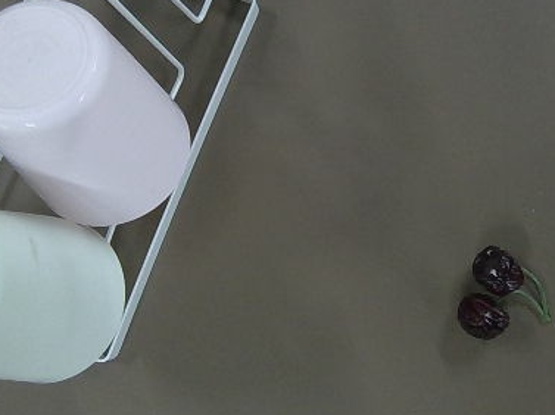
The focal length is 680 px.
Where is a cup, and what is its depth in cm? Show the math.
Position in the image: (87, 127)
Endpoints: (14, 166), (133, 58)
Size in pixels = sqrt((133 - 14)**2 + (166 - 58)**2) = 161 px
Real size ~ 6.1 cm
Distance from the camera = focal length * real size / size in pixels = 680 * 6.1 / 161 = 25.8 cm
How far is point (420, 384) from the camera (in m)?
0.379
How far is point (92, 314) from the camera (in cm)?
28.6
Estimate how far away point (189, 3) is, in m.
0.413
